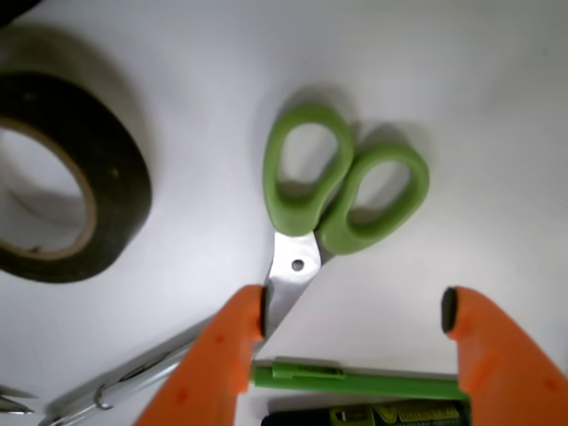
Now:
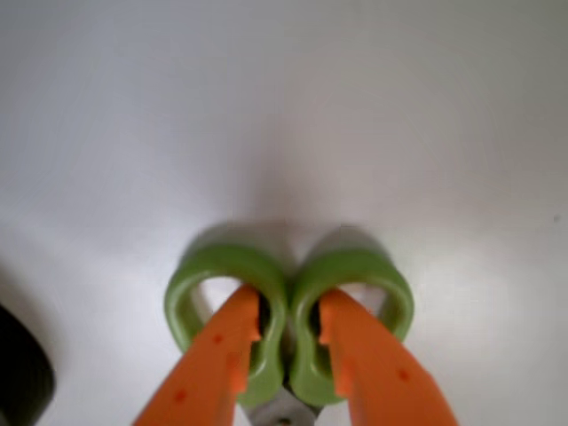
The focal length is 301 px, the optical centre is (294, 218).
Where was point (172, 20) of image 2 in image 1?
out of view
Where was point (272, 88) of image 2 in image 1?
out of view
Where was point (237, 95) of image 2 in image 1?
out of view
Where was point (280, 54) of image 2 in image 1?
out of view
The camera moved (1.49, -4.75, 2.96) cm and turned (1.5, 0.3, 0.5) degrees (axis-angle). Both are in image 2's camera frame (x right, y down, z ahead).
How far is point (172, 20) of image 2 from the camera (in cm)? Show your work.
Match in image 1: out of view, so can't triangulate
Depth ≈ 8.7 cm
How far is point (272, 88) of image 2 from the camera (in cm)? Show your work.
Match in image 1: out of view, so can't triangulate
Depth ≈ 9.2 cm
